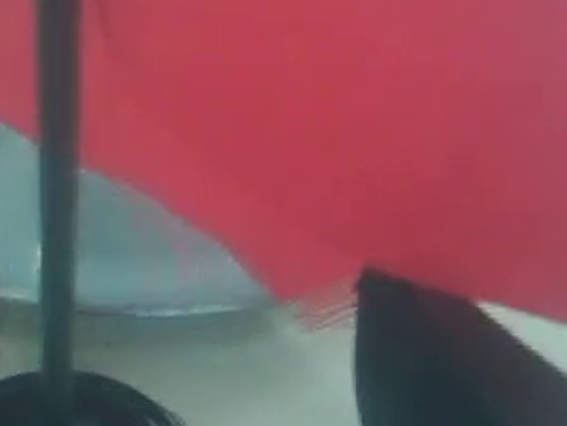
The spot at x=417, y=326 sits 10 centimetres from the camera.
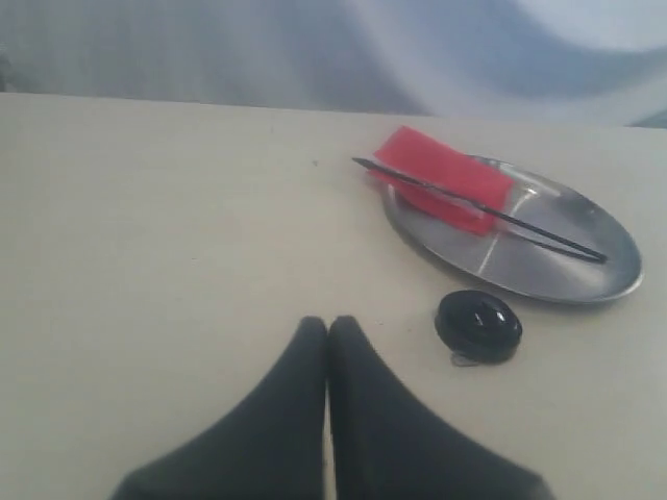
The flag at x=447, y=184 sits 56 centimetres from the camera.
